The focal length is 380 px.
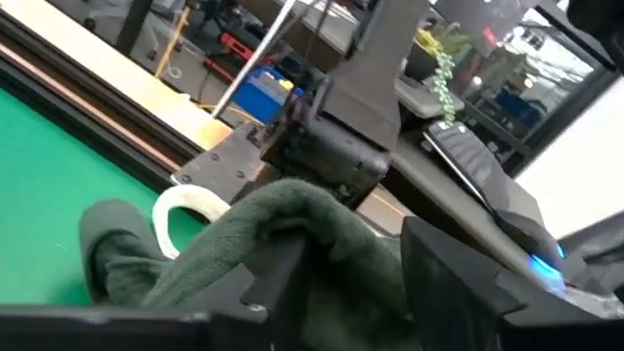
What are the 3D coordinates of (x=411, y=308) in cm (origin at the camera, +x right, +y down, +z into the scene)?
(2.5, 3.3, 9.5)

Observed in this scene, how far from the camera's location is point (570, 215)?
113.76 inches

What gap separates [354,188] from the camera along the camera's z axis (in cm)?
28.4

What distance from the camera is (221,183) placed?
340mm

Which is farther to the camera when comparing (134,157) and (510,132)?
(510,132)

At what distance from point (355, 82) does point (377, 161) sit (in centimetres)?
6.2

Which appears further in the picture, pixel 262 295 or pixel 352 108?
pixel 352 108

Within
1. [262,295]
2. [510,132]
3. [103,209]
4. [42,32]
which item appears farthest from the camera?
[510,132]

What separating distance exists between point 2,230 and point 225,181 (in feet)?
0.543

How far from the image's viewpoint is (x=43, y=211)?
0.794ft

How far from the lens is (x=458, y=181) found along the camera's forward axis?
0.638 metres

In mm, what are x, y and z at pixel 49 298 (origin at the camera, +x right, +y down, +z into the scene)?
(-143, 67, 206)

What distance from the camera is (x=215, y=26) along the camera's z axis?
9.172ft

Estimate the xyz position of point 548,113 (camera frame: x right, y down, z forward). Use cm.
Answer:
(169.6, -44.6, 270.1)

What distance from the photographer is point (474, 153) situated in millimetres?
774

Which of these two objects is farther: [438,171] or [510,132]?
[510,132]

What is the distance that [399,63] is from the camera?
307 millimetres

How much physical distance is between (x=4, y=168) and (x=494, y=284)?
0.985 feet

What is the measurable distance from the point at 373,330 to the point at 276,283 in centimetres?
5.6

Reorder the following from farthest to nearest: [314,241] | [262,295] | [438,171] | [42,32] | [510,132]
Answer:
[510,132] → [438,171] → [42,32] → [314,241] → [262,295]

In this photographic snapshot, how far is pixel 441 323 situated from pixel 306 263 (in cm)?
3.1

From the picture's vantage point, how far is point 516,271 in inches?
20.56

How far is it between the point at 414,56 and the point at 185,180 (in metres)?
0.528
